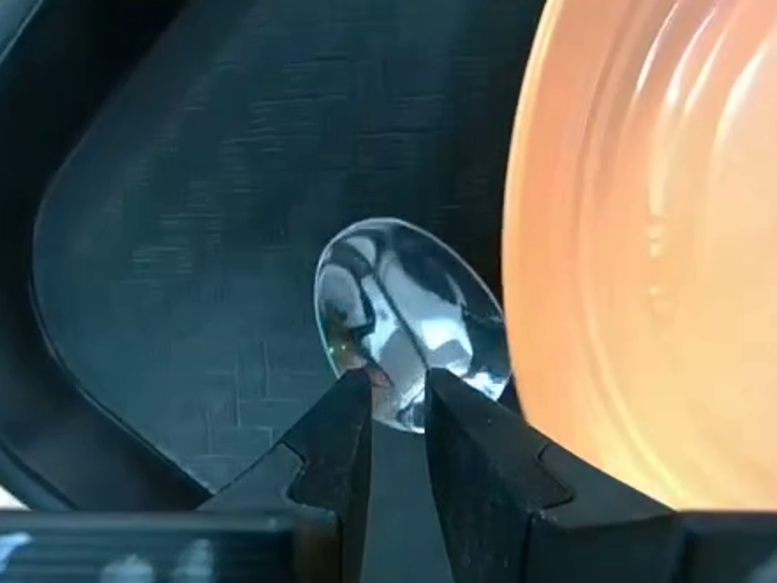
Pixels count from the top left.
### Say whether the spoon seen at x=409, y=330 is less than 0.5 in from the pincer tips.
Nope

